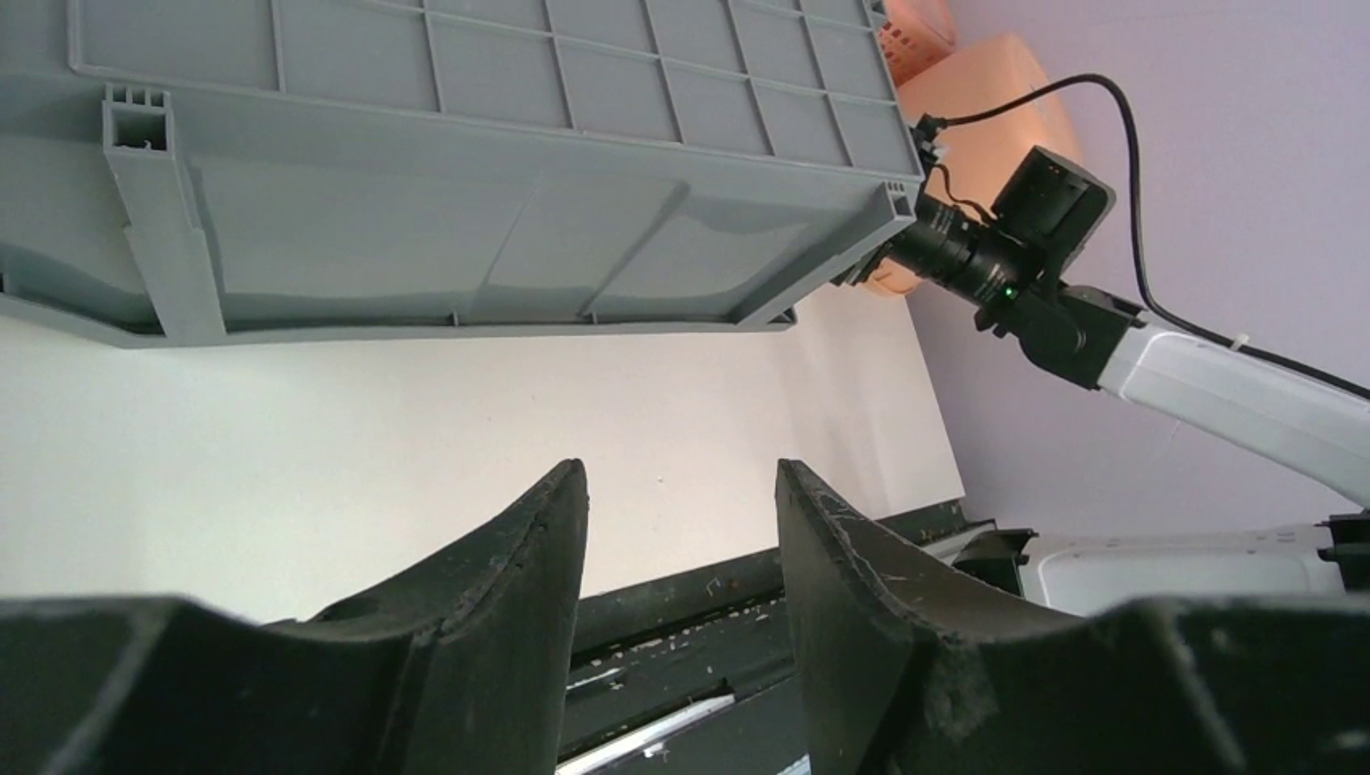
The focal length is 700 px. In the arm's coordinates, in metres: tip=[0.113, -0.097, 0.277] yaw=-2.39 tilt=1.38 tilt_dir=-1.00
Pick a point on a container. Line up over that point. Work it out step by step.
Container: at (301, 168)
Going straight down, the gripper lands at: (294, 604)
Offset right in the picture ≈ -0.067 m
Offset up in the picture ≈ 0.131 m
Picture right, in the arm's axes = (cos(yaw), sin(yaw)) = (cos(-2.39), sin(-2.39)) = (-0.731, -0.683)
Picture up, in the arm's axes = (-sin(yaw), cos(yaw)) = (0.683, -0.731)
Move = offset right · picture right + offset up · picture up = -0.067 · (-0.731, -0.683) + 0.131 · (0.683, -0.731) = (0.138, -0.050) m
Target = tip + move = (0.113, -0.097) + (0.138, -0.050) = (0.251, -0.147) m
Distance to move = √(0.138² + (-0.050)²) = 0.147 m
Lined up to begin with (within 0.02 m)? 0.147 ≥ 0.02, so no
